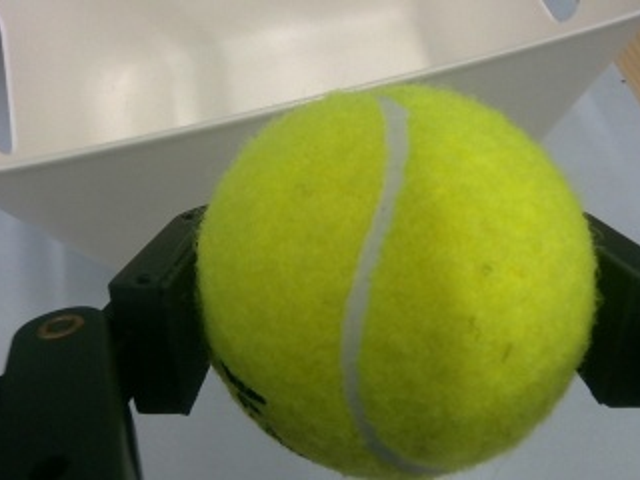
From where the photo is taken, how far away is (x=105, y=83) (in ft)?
0.93

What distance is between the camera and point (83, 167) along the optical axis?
11.8 cm

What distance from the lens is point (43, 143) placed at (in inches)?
8.09

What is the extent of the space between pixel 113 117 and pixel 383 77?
17.8cm

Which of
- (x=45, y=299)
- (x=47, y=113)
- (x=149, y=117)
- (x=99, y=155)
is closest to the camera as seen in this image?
(x=99, y=155)

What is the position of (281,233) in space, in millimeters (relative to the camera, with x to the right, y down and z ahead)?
(-5, -1, 61)

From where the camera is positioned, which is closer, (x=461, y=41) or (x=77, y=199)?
(x=77, y=199)

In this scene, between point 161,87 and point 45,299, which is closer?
point 45,299

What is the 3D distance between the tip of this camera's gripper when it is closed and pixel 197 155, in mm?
60

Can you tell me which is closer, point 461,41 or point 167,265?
point 167,265

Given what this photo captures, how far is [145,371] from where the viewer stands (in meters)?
0.08

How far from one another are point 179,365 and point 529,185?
6.5 centimetres

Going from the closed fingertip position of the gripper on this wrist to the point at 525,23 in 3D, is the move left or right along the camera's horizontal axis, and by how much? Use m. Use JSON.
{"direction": "right", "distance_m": 0.094}

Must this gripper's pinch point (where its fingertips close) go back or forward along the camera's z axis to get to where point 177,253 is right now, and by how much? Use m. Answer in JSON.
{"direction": "back", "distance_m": 0.027}

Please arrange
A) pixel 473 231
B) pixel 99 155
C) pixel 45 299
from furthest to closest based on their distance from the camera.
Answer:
pixel 45 299 → pixel 99 155 → pixel 473 231

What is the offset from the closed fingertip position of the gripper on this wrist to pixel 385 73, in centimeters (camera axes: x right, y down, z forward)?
(2.9, -12.2, 18.7)

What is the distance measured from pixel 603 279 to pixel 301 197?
0.198 ft

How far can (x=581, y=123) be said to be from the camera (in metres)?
0.29

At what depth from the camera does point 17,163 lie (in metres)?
0.11

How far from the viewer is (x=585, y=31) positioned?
0.418 feet

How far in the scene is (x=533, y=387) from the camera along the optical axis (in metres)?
0.06

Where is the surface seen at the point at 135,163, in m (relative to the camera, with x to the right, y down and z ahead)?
(-0.050, -0.021, 0.122)

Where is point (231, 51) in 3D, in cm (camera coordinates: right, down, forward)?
(-6.1, -13.0, 30.2)

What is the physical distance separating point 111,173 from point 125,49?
0.659 ft

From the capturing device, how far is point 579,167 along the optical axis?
281 millimetres

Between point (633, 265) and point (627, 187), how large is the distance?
10.03 inches
